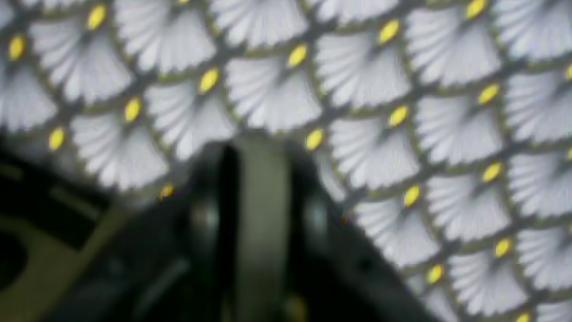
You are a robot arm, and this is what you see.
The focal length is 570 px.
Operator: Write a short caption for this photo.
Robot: Blurry gripper over fan-patterned surface
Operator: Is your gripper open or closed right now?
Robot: Can't tell, too blurry
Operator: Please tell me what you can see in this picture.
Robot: I see a surface covered in rows of white fan shapes with yellow dots on a dark background, with a blurry dark and greyish shape in front of it at the bottom.
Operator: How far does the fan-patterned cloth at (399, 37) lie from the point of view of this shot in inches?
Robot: 7.3 inches
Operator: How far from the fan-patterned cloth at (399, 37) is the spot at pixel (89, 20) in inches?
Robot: 3.8 inches
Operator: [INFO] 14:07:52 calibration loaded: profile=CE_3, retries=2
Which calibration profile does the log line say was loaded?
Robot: CE_3
